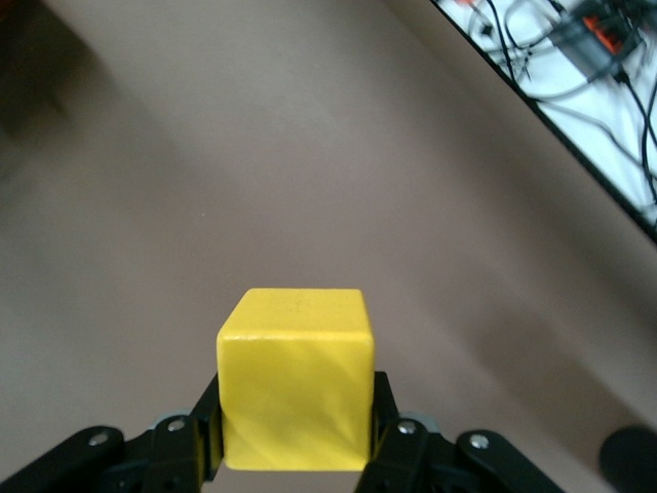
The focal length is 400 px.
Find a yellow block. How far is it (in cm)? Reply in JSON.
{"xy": [295, 348], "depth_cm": 12.2}
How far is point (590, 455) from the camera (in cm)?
51.0
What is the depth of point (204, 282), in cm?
56.0
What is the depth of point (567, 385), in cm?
51.1
